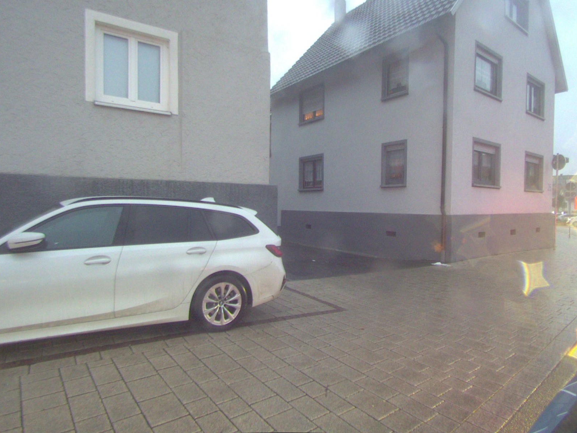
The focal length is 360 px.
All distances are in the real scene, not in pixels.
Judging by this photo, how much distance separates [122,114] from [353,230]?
9178mm

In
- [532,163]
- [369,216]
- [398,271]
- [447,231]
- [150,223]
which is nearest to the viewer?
[150,223]

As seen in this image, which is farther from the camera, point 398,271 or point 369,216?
point 369,216

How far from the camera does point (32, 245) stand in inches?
123

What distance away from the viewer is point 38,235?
3.08 meters

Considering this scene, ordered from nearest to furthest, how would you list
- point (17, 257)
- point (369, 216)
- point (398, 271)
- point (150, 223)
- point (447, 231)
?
point (17, 257) < point (150, 223) < point (398, 271) < point (447, 231) < point (369, 216)

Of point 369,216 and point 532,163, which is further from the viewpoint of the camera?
point 532,163

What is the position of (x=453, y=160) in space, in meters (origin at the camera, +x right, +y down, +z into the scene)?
(4.59, -1.49, 10.00)

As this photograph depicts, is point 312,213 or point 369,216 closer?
point 369,216

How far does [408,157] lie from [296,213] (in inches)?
236

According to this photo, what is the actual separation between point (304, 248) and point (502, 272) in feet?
20.3

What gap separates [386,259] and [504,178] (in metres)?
5.31

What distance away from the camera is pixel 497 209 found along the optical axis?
459 inches

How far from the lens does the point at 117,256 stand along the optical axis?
136 inches

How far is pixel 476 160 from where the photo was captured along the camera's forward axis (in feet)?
37.0

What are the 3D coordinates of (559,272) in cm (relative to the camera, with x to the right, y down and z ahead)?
(670, 133, 892)

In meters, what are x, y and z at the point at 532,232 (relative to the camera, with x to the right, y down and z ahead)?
(8.98, 0.58, 13.29)

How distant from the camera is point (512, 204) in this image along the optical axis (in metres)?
12.3

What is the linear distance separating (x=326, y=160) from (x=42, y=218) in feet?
38.5

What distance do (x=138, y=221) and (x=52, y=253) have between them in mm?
786

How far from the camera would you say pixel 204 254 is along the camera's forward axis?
3937 mm

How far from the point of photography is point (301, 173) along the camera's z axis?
15569 mm

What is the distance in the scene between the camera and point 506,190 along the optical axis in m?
12.1
